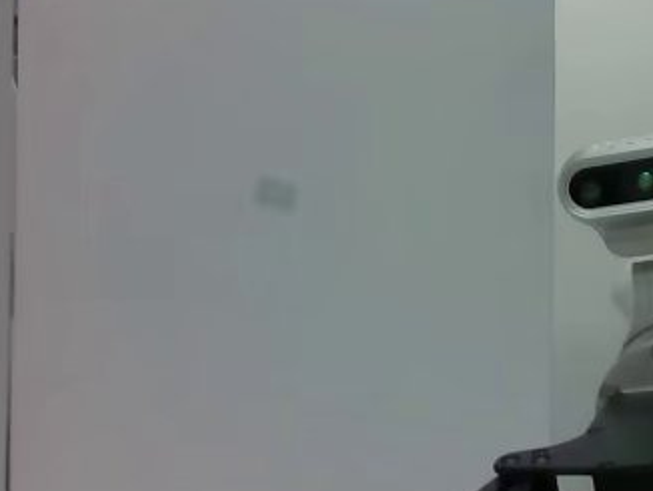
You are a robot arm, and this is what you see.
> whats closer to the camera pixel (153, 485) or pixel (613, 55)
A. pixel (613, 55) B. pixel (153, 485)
B.
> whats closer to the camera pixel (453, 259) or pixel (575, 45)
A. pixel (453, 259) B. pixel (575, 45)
A.
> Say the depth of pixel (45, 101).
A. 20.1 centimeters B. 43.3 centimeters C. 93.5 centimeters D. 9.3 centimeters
C.
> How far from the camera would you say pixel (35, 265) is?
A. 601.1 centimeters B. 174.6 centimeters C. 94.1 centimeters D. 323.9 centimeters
C.
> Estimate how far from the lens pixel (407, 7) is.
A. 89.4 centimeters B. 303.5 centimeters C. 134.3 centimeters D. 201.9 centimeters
A.
